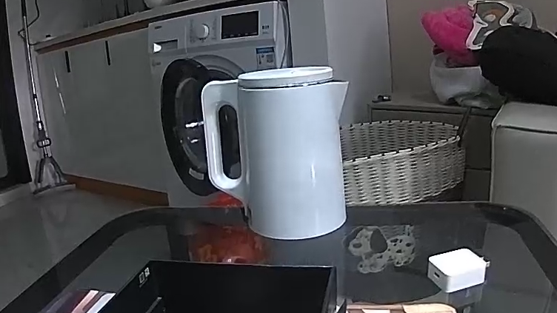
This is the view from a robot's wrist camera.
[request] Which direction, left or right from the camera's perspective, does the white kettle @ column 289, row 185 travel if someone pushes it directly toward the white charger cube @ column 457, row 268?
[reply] right
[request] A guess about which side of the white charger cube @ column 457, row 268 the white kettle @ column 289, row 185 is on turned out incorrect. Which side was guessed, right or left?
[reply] right
